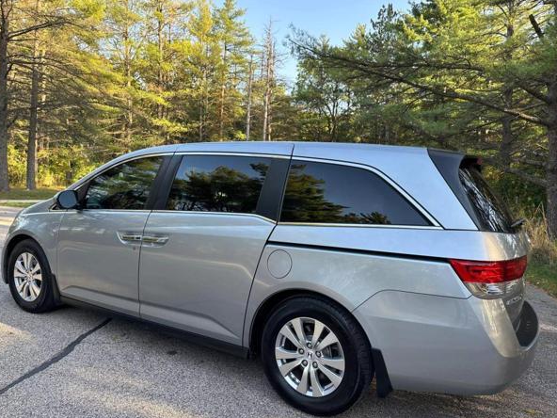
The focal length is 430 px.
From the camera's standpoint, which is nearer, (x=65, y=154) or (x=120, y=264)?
(x=120, y=264)

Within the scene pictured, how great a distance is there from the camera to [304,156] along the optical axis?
3.02 metres

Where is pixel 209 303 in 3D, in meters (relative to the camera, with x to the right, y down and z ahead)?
(-0.51, 0.70, 3.13)

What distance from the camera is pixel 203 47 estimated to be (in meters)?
35.0

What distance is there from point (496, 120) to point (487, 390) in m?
10.0

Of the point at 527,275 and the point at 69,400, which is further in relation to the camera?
the point at 527,275

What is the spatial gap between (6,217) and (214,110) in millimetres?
27334

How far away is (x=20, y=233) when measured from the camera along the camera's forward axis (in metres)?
4.44

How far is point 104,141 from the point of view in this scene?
32.0 metres

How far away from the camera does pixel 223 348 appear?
3.11 metres

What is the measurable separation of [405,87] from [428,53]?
1317mm

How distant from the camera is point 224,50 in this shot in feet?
121

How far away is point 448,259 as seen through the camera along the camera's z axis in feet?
7.75

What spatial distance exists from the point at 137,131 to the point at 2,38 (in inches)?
469

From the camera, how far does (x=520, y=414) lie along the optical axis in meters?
2.90

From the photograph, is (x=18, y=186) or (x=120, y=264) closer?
(x=120, y=264)

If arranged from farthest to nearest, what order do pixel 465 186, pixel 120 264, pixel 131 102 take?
pixel 131 102 → pixel 120 264 → pixel 465 186

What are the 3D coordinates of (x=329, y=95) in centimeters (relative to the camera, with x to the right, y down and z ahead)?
(412, -911, 3424)

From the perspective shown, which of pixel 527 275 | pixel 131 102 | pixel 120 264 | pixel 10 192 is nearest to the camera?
pixel 120 264

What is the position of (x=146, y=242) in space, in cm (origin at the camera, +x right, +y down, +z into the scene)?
(-107, 27, 346)

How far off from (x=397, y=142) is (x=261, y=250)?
60.3 feet

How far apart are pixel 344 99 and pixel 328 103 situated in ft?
9.90

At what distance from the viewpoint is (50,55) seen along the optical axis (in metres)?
21.9
